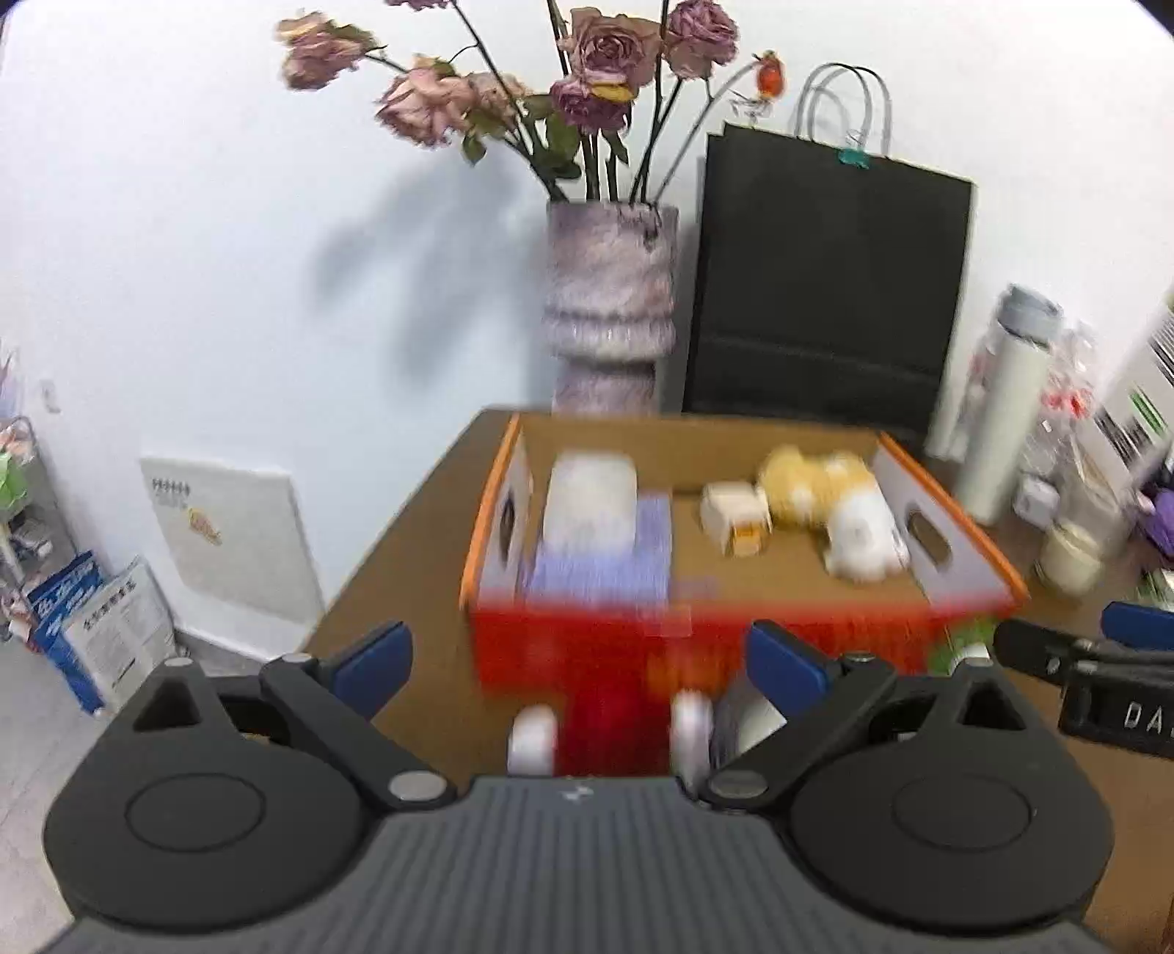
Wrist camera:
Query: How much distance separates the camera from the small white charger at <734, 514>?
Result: About 38 centimetres from the camera.
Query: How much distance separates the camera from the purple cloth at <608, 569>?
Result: About 36 centimetres from the camera.
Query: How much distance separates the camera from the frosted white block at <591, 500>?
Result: About 38 centimetres from the camera.
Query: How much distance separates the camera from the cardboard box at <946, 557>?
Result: About 33 centimetres from the camera.
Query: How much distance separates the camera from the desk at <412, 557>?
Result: About 38 centimetres from the camera.
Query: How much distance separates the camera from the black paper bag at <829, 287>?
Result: About 43 centimetres from the camera.
